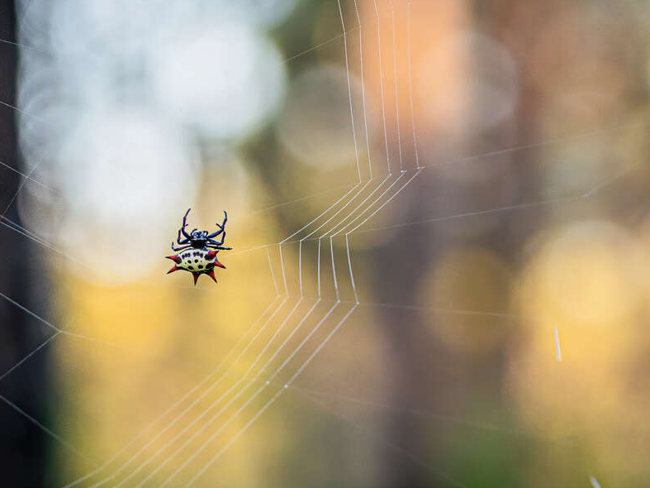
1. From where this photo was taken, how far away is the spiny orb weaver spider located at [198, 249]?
13.3 centimeters
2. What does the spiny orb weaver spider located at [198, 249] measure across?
1.1 centimeters
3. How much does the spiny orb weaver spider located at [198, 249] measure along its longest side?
1.6 centimeters
